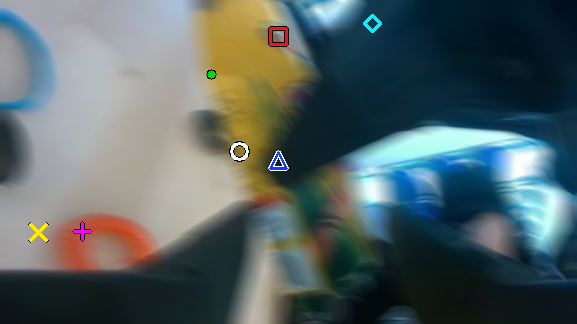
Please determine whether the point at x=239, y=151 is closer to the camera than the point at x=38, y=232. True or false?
True

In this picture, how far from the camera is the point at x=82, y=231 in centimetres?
16.3 centimeters

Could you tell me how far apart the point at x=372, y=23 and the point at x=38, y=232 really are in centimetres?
18.4 centimeters

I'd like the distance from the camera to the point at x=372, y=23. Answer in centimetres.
7.4 centimeters

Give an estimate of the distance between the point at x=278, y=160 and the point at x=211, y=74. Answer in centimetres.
3.5 centimeters

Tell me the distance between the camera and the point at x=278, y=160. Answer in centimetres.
9.1 centimeters

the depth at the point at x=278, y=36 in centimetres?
9.1 centimeters

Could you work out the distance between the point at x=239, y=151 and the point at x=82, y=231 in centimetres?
12.9 centimeters

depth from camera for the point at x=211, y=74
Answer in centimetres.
9.2 centimeters

